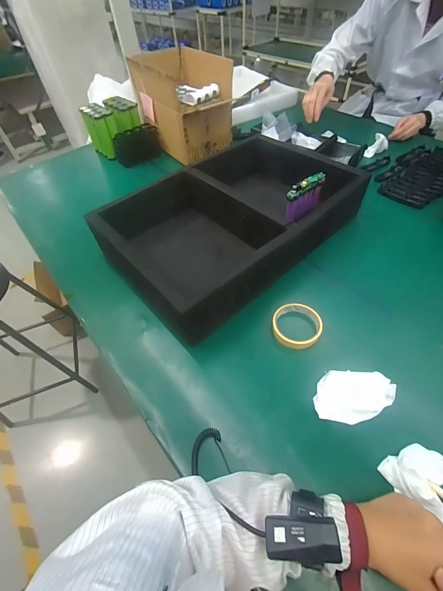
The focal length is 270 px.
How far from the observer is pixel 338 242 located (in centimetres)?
64.8

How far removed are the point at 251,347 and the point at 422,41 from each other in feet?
3.72

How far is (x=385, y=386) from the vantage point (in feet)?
1.40

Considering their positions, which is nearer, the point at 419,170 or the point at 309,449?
the point at 309,449

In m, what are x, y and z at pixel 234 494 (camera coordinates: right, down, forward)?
(0.015, 0.232, 0.314)

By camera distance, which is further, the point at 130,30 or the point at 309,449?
the point at 130,30

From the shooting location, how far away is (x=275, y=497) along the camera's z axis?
0.31 meters

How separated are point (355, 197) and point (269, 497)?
608 mm

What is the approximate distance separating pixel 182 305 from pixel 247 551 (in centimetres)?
29.2

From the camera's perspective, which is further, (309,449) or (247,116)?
(247,116)

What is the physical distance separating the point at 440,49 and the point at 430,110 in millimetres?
163

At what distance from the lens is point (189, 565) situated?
0.821ft

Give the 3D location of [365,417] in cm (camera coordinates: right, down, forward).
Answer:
(21.8, 18.5, 40.9)

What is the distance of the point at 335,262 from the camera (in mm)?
625

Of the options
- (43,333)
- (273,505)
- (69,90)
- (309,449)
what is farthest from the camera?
(69,90)

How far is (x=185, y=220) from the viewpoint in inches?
27.51

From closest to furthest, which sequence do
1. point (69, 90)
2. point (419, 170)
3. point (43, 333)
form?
point (419, 170) < point (43, 333) < point (69, 90)

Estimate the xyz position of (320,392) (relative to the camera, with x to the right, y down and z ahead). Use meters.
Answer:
(0.156, 0.153, 0.427)

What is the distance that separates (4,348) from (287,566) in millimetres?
1456

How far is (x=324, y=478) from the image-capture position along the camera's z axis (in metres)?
0.36

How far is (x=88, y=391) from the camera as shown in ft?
3.86

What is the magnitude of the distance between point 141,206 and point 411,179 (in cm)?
74.8

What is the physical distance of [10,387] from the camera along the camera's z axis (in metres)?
1.18
